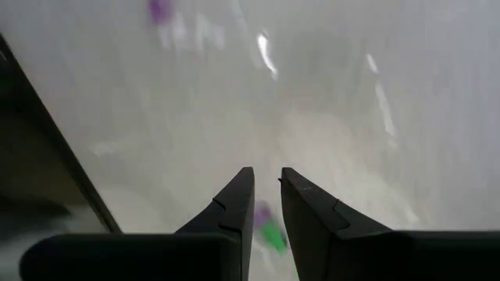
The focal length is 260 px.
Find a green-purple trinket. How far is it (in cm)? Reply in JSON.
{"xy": [269, 229], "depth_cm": 23.9}
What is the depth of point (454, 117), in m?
0.178
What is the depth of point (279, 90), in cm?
19.8
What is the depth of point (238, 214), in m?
0.067
